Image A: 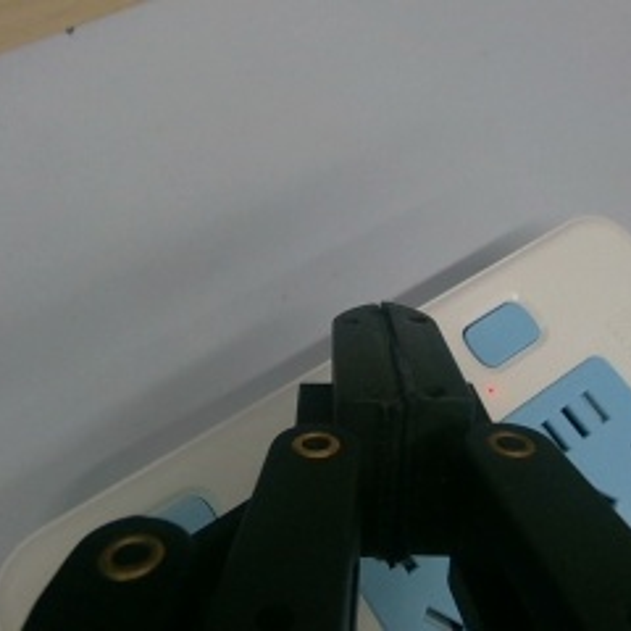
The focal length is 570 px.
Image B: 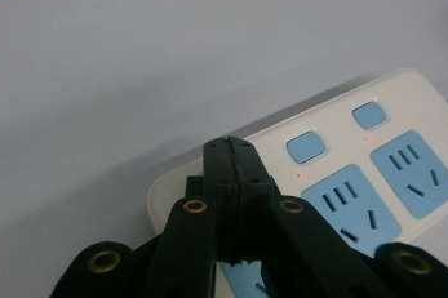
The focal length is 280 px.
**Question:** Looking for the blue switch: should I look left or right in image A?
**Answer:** right

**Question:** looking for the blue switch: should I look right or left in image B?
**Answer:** right

